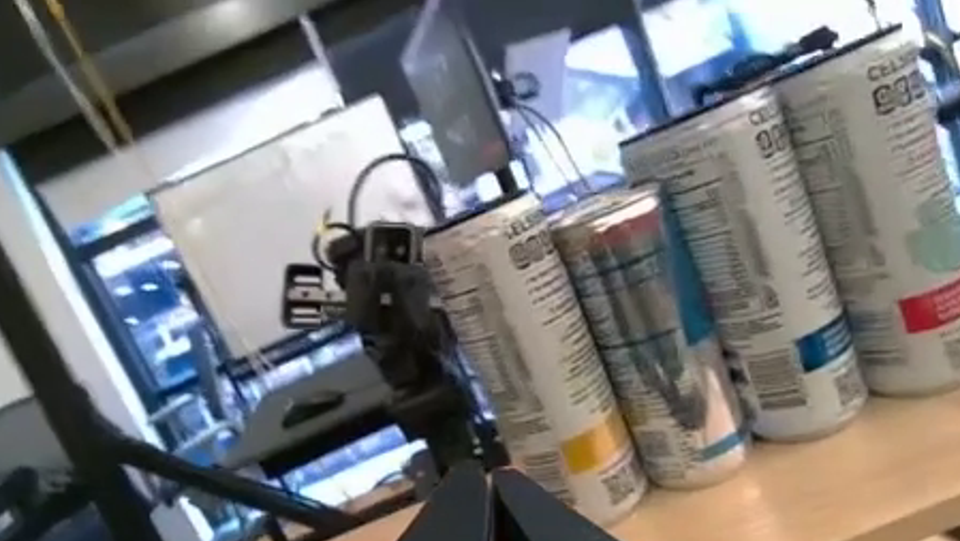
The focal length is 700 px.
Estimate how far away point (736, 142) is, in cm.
28.2
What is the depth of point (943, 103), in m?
2.332
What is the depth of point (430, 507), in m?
0.087
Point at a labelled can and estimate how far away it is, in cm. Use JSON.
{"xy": [858, 103], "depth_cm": 27.8}
